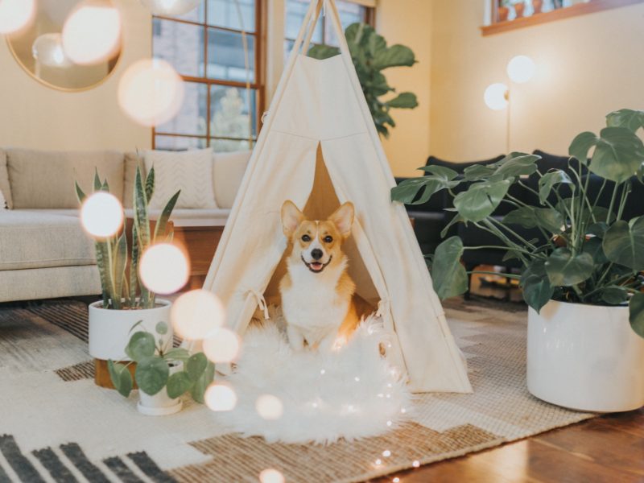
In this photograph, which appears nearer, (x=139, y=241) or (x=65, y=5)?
(x=139, y=241)

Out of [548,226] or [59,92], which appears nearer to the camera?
[548,226]

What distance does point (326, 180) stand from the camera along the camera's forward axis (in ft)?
8.59

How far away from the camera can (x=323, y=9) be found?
227 cm

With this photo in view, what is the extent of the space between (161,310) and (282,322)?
2.34 feet

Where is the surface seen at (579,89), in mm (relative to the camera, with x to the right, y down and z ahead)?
(2240, -1322, 5266)

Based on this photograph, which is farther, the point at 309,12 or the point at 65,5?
the point at 65,5

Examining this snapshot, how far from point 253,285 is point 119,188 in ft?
8.61

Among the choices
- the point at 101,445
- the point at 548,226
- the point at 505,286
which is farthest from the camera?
the point at 505,286

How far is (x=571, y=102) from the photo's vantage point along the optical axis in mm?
5324

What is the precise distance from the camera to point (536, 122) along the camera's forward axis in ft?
18.4

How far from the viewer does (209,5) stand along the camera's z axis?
17.9 ft

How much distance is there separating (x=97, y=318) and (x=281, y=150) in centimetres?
82

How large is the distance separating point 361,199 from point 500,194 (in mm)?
579

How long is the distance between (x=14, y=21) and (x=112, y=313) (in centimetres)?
357

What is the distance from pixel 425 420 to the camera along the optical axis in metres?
1.69

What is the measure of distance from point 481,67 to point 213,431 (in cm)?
538

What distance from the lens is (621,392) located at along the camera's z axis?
1749mm

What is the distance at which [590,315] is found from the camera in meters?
1.73

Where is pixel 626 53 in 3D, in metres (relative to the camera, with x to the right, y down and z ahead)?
(2.48, -1.53, 4.93)

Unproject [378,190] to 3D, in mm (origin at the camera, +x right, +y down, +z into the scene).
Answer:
(192, -173, 2041)

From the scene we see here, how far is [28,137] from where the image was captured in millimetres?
4582

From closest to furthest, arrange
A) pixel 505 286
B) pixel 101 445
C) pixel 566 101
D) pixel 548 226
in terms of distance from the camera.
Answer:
pixel 101 445
pixel 548 226
pixel 505 286
pixel 566 101
